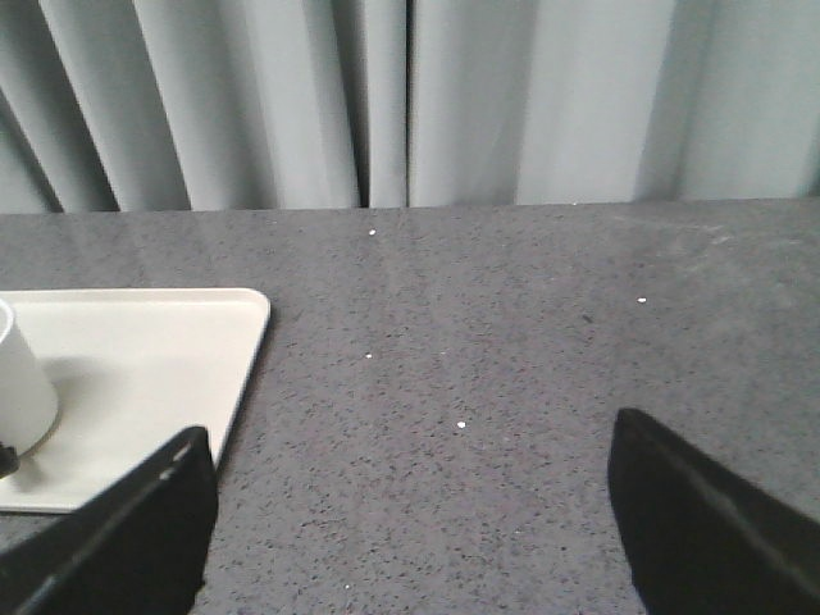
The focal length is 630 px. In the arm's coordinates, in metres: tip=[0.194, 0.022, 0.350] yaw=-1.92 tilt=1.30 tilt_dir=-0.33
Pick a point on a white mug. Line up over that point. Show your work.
White mug: at (27, 391)
Where the gripper would land: below the picture
Gap right in the picture ≈ -0.272 m
Gap up in the picture ≈ 0.223 m
Picture right, in the arm's axes = (cos(yaw), sin(yaw)) = (cos(-1.92), sin(-1.92)) = (-0.342, -0.940)
Picture up, in the arm's axes = (-sin(yaw), cos(yaw)) = (0.940, -0.342)
Move = gap right * picture right + gap up * picture up = -0.272 * (-0.342, -0.940) + 0.223 * (0.940, -0.342) = (0.303, 0.179) m
Target = tip + move = (0.194, 0.022) + (0.303, 0.179) = (0.497, 0.201) m
Length of the move = sqrt(0.303^2 + 0.179^2) = 0.352 m
Lined up to begin with (within 0.02 m)? 0.352 >= 0.02, so no
